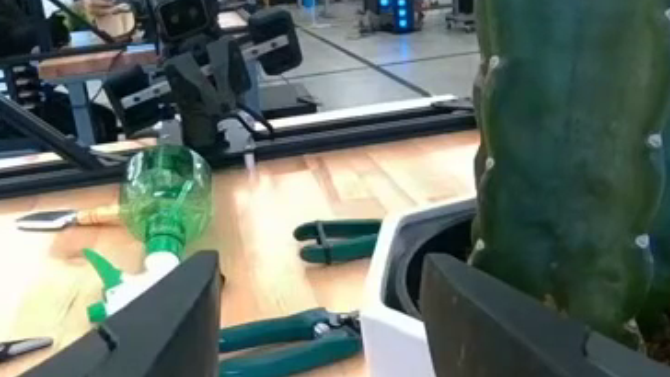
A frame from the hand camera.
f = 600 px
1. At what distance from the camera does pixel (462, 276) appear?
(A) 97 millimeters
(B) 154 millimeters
A
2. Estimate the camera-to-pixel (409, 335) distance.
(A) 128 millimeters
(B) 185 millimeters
B
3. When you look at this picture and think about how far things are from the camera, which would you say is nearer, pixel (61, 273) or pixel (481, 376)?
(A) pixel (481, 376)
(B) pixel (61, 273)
A
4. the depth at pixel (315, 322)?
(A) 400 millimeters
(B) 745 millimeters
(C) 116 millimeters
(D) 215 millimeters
A
